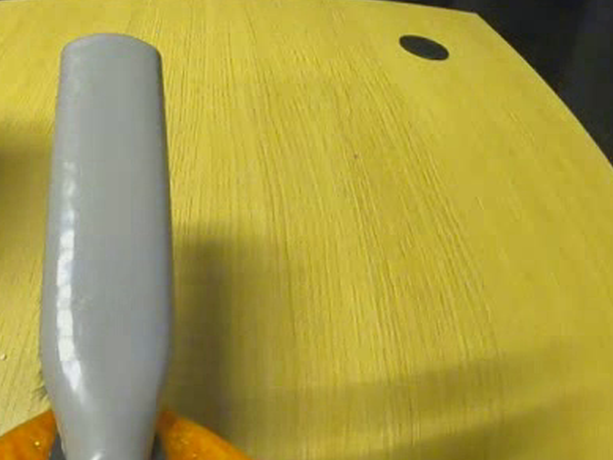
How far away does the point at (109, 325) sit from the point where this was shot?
Roughly 10.7 centimeters from the viewpoint.
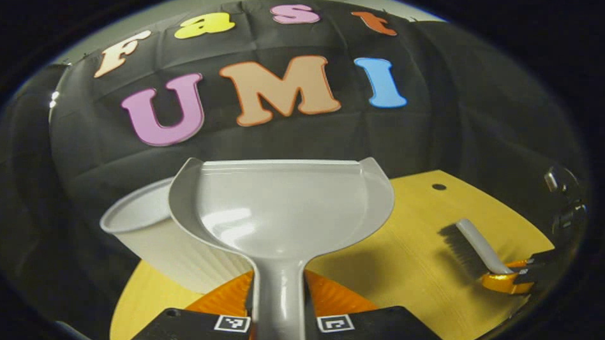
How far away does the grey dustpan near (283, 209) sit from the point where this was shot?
Roughly 17.3 centimeters from the viewpoint.
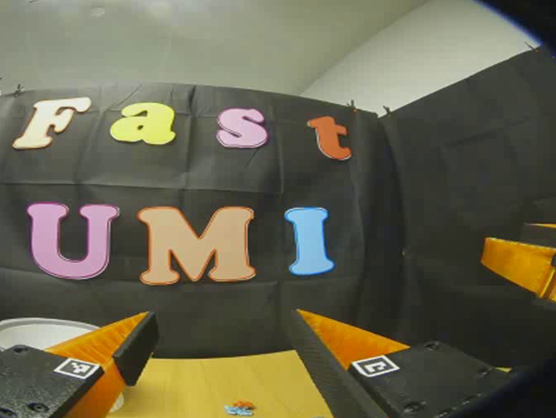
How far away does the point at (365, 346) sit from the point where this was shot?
Roughly 9.1 centimeters from the viewpoint.
